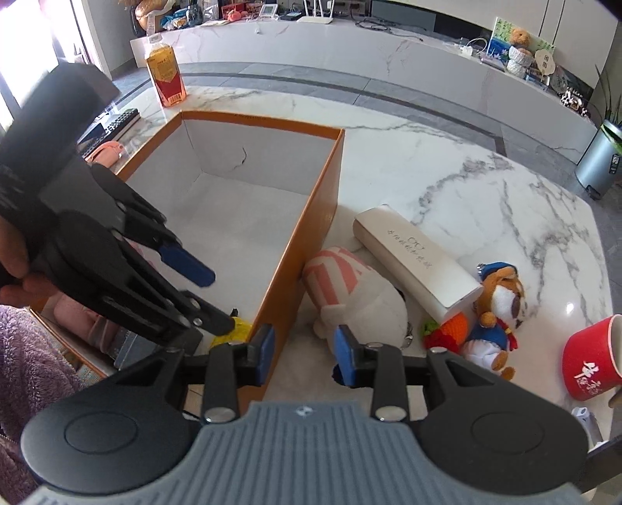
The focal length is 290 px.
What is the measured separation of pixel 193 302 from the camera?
171 mm

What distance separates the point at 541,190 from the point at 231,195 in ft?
1.822

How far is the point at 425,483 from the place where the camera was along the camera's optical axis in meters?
0.036

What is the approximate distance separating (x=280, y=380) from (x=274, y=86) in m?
1.596

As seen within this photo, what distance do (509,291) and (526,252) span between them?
0.518 ft

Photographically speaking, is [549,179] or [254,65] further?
[254,65]

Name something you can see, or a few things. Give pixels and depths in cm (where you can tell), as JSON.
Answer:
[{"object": "remote", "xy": [117, 122], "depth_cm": 49.7}, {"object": "red cup", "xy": [595, 361]}, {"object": "small dog plush", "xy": [494, 323], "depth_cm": 23.2}, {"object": "long white case", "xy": [416, 260], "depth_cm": 27.5}, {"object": "bottle", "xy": [165, 77], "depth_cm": 49.4}]

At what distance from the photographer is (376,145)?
1.488 feet

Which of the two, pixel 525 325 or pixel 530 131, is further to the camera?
pixel 530 131

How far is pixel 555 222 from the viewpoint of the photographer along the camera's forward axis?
1.222 ft

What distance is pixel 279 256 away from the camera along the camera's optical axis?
0.339 metres

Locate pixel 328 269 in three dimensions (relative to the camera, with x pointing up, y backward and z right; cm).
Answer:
(-0.5, -23.3, 1.7)

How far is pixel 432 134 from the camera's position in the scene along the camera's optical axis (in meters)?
0.476

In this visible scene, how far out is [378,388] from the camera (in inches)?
2.69

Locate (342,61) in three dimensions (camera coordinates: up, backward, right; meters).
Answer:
(1.181, -1.416, 0.212)

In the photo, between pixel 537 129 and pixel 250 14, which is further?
pixel 250 14

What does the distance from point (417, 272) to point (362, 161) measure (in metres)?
0.234

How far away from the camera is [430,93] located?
1359 mm
